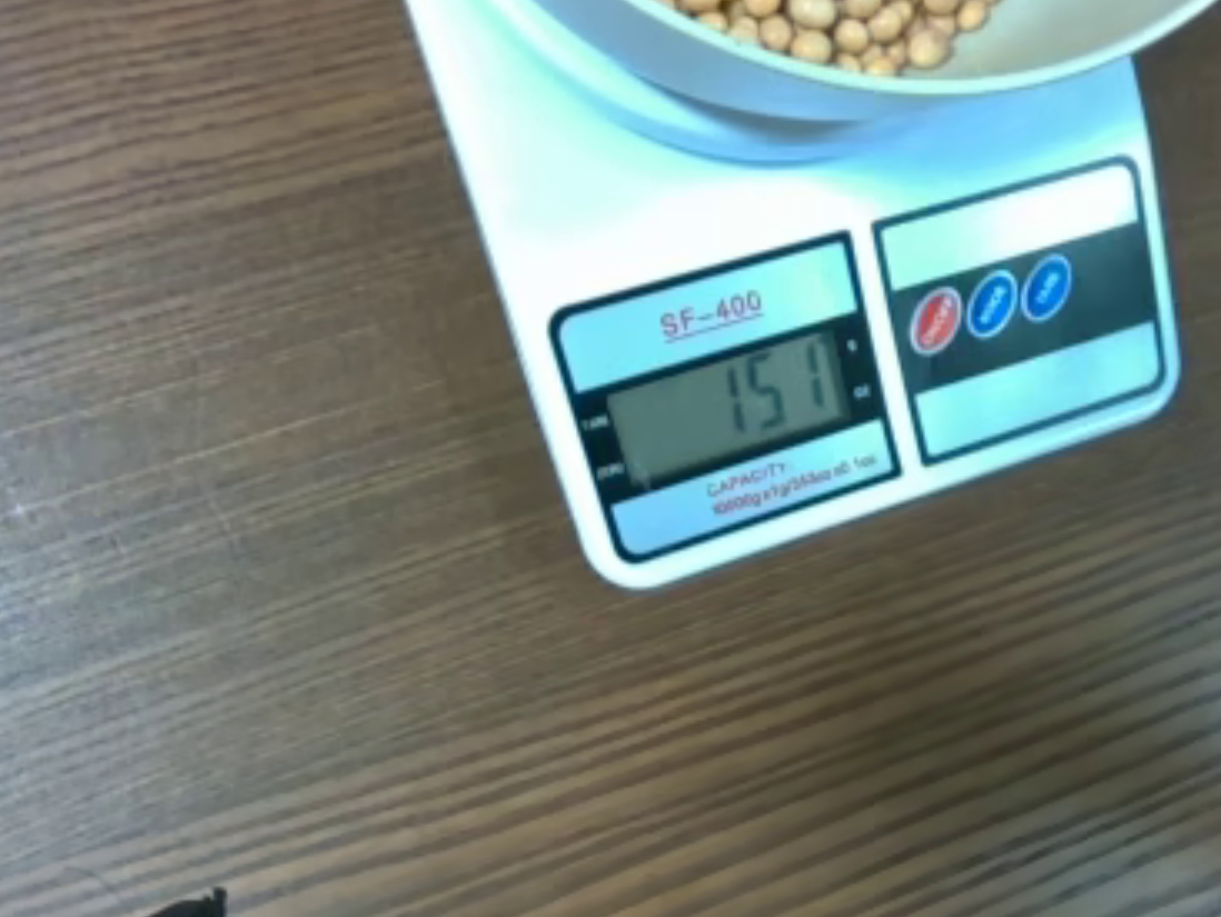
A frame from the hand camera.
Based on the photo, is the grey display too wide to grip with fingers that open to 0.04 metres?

nope

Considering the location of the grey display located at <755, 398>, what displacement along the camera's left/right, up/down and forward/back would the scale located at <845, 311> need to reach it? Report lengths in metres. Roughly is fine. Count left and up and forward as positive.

+0.02, -0.02, +0.00

